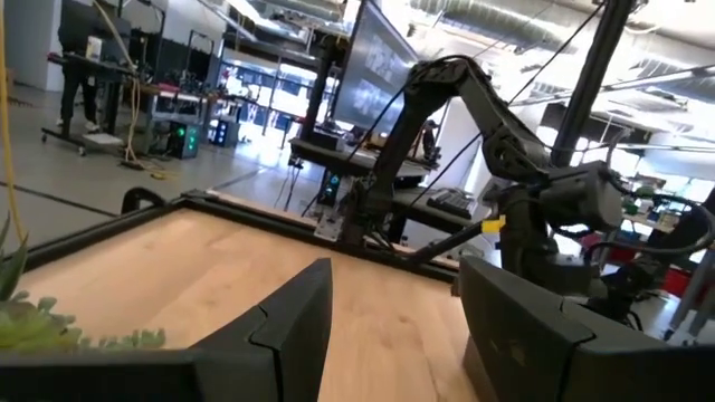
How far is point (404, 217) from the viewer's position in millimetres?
1250

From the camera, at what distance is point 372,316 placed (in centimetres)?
54.3

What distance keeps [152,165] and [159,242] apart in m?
4.253

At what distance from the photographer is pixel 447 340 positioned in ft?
1.769

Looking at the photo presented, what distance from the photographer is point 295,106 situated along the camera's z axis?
5707 millimetres

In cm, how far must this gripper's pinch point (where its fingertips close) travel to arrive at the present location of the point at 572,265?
34.5

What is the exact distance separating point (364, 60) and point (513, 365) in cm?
139.0

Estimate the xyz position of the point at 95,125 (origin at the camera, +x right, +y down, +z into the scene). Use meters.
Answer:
(-3.195, -0.957, 4.320)

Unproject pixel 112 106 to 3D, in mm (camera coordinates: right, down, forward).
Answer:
(-2967, -1175, 4284)

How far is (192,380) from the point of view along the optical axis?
0.117 feet

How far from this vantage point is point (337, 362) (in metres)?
0.418

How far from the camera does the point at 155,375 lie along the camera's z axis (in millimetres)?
35

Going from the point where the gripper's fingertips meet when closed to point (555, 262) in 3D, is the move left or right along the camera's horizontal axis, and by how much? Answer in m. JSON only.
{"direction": "right", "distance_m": 0.198}

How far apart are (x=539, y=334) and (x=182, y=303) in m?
0.459

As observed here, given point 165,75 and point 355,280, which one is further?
point 165,75

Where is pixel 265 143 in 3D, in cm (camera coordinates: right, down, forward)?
(-152.7, -98.6, 580.8)

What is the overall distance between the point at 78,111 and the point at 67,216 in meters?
2.974

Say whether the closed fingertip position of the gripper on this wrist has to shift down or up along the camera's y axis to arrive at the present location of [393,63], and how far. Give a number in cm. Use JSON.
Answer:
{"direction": "up", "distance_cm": 62.4}

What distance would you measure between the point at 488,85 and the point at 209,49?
5.882m

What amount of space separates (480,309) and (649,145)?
21.447ft

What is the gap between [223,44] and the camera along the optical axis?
18.473ft

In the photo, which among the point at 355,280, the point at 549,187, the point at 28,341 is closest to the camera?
the point at 28,341

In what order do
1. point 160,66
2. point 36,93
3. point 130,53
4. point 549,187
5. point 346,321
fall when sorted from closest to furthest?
point 549,187 < point 346,321 < point 130,53 < point 160,66 < point 36,93

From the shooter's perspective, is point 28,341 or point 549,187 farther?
point 549,187

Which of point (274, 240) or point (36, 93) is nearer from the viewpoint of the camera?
point (274, 240)

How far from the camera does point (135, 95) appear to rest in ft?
13.981

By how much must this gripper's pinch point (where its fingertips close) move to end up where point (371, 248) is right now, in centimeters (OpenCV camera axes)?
(1.4, 7.9, 70.5)
